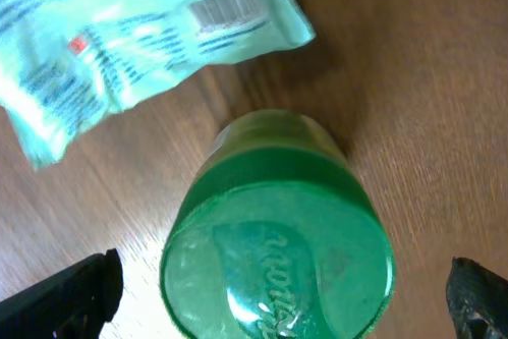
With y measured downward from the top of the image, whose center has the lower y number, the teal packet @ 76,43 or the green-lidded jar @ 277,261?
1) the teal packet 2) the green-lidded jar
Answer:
1)
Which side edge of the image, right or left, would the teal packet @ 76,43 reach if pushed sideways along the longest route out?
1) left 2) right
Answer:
2)
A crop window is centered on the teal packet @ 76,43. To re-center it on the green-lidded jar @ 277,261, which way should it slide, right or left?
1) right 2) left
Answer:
1)
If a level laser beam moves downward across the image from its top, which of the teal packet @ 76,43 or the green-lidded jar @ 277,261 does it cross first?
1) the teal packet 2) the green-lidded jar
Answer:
1)
